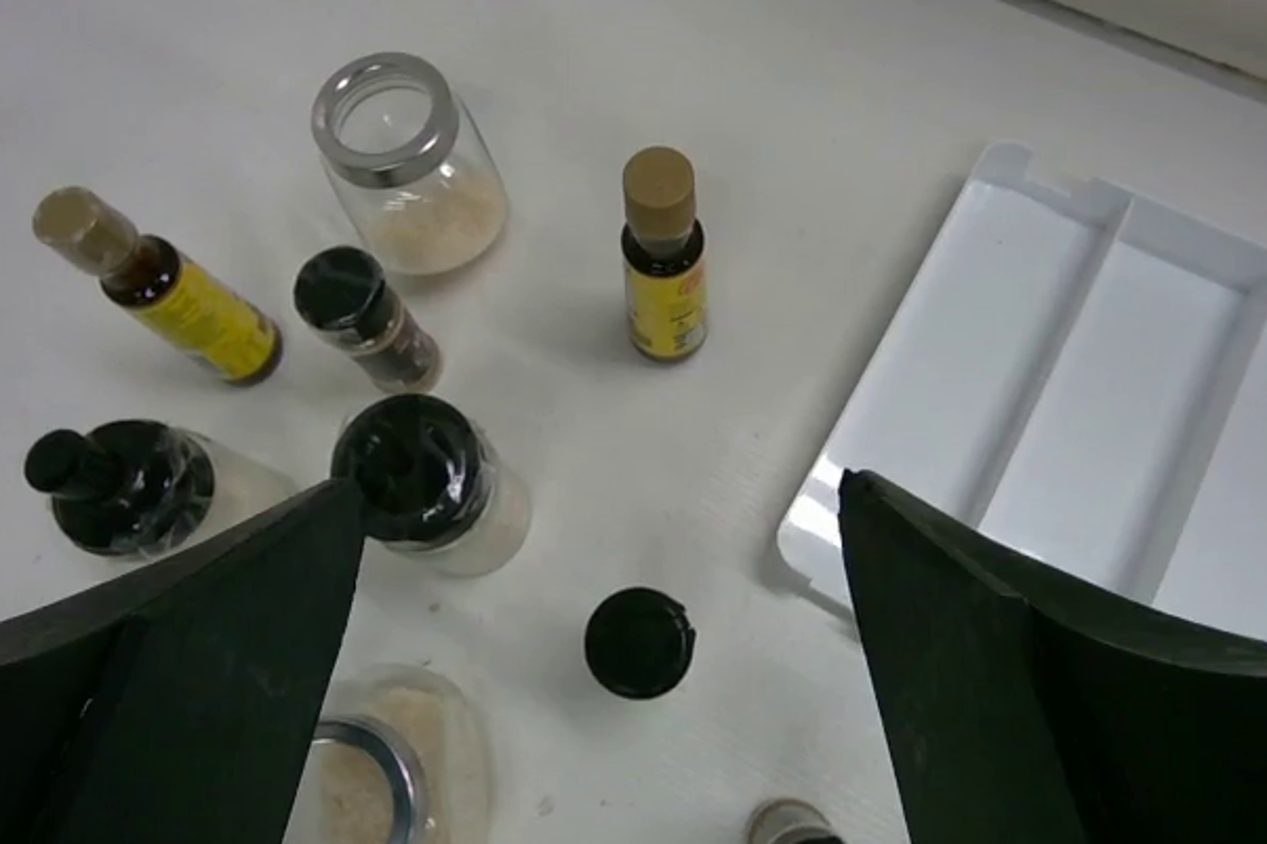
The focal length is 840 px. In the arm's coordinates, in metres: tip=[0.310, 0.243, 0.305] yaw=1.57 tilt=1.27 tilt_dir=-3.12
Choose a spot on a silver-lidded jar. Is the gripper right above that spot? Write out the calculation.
Silver-lidded jar: at (398, 158)
Where the gripper would land: (643, 614)
Offset right in the picture ≈ -0.110 m
Offset up in the picture ≈ 0.205 m
Picture right, in the arm's axes = (cos(yaw), sin(yaw)) = (cos(1.57), sin(1.57)) = (0.001, 1.000)
Picture up, in the arm's axes = (-sin(yaw), cos(yaw)) = (-1.000, 0.001)
Move = offset right × picture right + offset up × picture up = -0.110 × (0.001, 1.000) + 0.205 × (-1.000, 0.001) = (-0.205, -0.110) m
Target = tip + move = (0.310, 0.243) + (-0.205, -0.110) = (0.105, 0.133) m
Length of the move = √((-0.205)² + (-0.110)²) = 0.233 m
Lined up (within 0.02 m)? 0.233 ≥ 0.02, so no
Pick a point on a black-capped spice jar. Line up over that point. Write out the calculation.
Black-capped spice jar: at (640, 642)
Where the gripper would land: (643, 614)
Offset right in the picture ≈ -0.001 m
Offset up in the picture ≈ -0.010 m
Picture right, in the arm's axes = (cos(yaw), sin(yaw)) = (cos(1.57), sin(1.57)) = (0.001, 1.000)
Picture up, in the arm's axes = (-sin(yaw), cos(yaw)) = (-1.000, 0.001)
Move = offset right × picture right + offset up × picture up = -0.001 × (0.001, 1.000) + (-0.010) × (-1.000, 0.001) = (0.010, -0.001) m
Target = tip + move = (0.310, 0.243) + (0.010, -0.001) = (0.320, 0.242) m
Length of the move = √(0.010² + (-0.001)²) = 0.010 m
Lined up before moving (within 0.02 m)? 0.010 < 0.02, so yes
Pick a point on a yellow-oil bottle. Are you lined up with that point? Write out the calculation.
Yellow-oil bottle: at (661, 257)
Where the gripper would land: (643, 614)
Offset right in the picture ≈ 0.010 m
Offset up in the picture ≈ 0.146 m
Picture right, in the arm's axes = (cos(yaw), sin(yaw)) = (cos(1.57), sin(1.57)) = (0.001, 1.000)
Picture up, in the arm's axes = (-sin(yaw), cos(yaw)) = (-1.000, 0.001)
Move = offset right × picture right + offset up × picture up = 0.010 × (0.001, 1.000) + 0.146 × (-1.000, 0.001) = (-0.146, 0.010) m
Target = tip + move = (0.310, 0.243) + (-0.146, 0.010) = (0.164, 0.253) m
Length of the move = √((-0.146)² + 0.010²) = 0.146 m
Lined up (within 0.02 m)? 0.146 ≥ 0.02, so no
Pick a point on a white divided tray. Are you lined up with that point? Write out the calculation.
White divided tray: at (1089, 403)
Where the gripper would land: (643, 614)
Offset right in the picture ≈ 0.229 m
Offset up in the picture ≈ 0.116 m
Picture right, in the arm's axes = (cos(yaw), sin(yaw)) = (cos(1.57), sin(1.57)) = (0.001, 1.000)
Picture up, in the arm's axes = (-sin(yaw), cos(yaw)) = (-1.000, 0.001)
Move = offset right × picture right + offset up × picture up = 0.229 × (0.001, 1.000) + 0.116 × (-1.000, 0.001) = (-0.116, 0.229) m
Target = tip + move = (0.310, 0.243) + (-0.116, 0.229) = (0.194, 0.472) m
Length of the move = √((-0.116)² + 0.229²) = 0.257 m
Lined up (within 0.02 m)? 0.257 ≥ 0.02, so no
